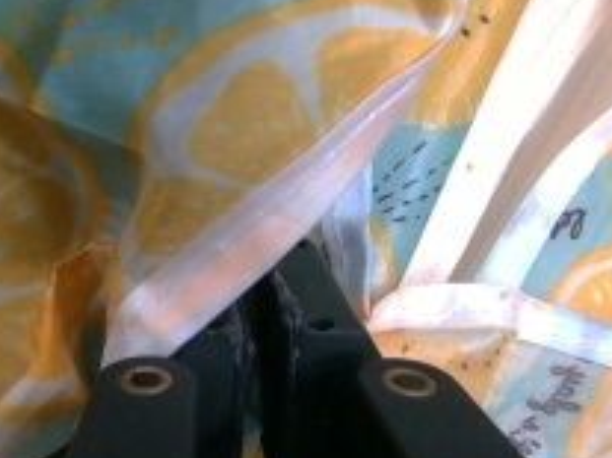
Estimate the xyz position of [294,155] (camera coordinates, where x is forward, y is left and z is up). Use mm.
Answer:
(88, 2, 10)

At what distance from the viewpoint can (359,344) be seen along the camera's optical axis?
0.079m

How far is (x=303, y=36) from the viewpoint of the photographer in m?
0.088

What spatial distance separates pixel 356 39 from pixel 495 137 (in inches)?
2.01

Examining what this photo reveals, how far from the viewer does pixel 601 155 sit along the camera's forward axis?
0.148 metres

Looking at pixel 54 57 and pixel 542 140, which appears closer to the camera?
pixel 54 57

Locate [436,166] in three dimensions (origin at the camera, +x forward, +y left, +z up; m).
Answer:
(0.135, -0.025, 0.012)

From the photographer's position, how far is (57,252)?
86mm

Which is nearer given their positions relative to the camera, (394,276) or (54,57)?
(54,57)

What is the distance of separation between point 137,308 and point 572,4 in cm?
10.6

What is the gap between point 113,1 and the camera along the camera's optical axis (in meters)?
0.097

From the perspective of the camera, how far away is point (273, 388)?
83mm

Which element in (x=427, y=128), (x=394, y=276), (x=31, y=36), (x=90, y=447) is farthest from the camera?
(x=427, y=128)

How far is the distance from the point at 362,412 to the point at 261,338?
0.077 ft

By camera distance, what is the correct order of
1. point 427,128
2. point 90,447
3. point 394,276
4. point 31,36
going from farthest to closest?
1. point 427,128
2. point 394,276
3. point 31,36
4. point 90,447

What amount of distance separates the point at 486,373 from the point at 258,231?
6.3cm

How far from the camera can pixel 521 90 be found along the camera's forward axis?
0.131 m

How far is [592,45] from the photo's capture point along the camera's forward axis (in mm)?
144

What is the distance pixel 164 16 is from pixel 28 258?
1.63 inches

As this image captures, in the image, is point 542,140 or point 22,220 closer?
point 22,220

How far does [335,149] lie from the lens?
9.0 cm

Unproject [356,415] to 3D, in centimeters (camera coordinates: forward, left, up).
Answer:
(7.3, -0.5, -2.1)

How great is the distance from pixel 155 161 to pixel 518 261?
86 mm
